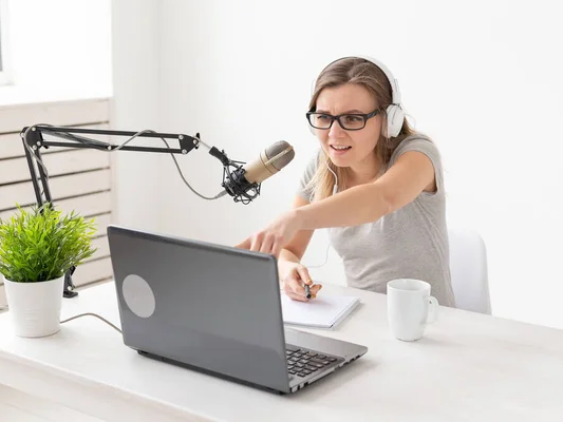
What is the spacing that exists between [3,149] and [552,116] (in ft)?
6.40

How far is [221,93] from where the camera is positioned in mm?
3782

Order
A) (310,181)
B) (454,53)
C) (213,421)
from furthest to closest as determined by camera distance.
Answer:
1. (454,53)
2. (310,181)
3. (213,421)

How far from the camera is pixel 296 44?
138 inches

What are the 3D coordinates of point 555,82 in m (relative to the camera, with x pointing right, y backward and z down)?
(0.91, -2.95, -0.43)

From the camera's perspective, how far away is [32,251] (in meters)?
1.70

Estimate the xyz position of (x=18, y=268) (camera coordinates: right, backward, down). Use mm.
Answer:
(-505, -1709, 110)

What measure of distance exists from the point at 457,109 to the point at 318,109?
44.6 inches

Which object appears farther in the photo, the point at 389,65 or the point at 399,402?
the point at 389,65

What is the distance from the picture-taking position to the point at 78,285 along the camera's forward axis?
11.9 feet

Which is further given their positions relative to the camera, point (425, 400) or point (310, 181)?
point (310, 181)

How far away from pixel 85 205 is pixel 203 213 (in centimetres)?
57

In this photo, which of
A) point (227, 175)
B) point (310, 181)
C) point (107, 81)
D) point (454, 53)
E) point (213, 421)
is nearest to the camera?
point (213, 421)

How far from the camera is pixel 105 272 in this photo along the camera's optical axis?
12.3ft

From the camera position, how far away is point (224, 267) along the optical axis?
4.75ft

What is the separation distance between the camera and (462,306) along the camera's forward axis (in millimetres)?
2253

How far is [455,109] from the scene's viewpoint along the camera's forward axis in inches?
125

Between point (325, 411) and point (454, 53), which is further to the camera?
point (454, 53)

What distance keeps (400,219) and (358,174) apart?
0.17 metres

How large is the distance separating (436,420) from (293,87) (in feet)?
7.66

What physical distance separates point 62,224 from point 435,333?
2.53 feet

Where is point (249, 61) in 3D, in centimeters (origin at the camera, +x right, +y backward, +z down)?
(-13, -367, -62)

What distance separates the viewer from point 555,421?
139 centimetres
